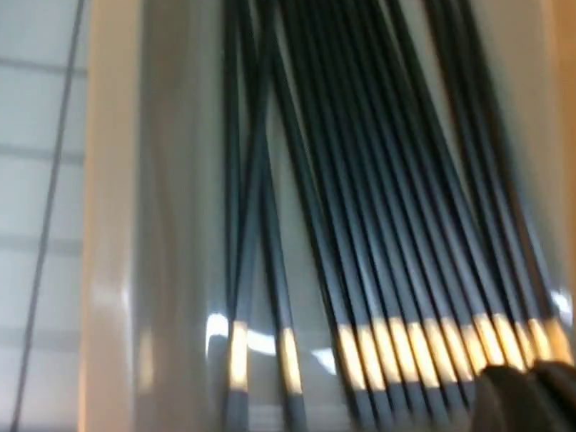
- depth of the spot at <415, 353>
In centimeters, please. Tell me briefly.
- Maybe 25.5cm.
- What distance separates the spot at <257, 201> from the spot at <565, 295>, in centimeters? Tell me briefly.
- About 13.7cm apart.
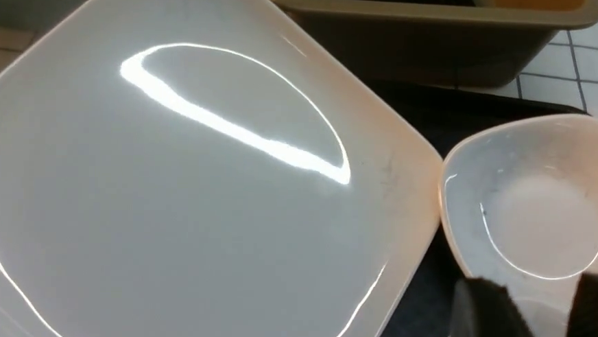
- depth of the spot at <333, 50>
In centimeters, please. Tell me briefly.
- Maybe 44.1cm.
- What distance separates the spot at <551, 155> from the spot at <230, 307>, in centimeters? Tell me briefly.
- About 24.9cm apart.
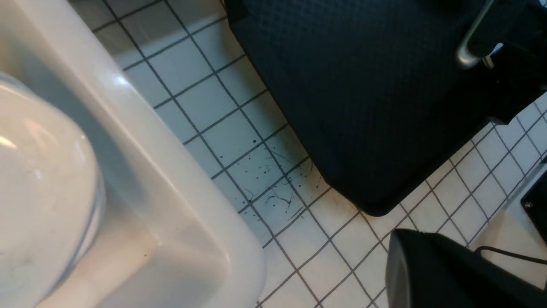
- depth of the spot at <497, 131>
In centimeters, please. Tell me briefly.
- Maybe 50.8cm.
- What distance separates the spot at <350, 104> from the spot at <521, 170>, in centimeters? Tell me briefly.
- About 27.6cm apart.
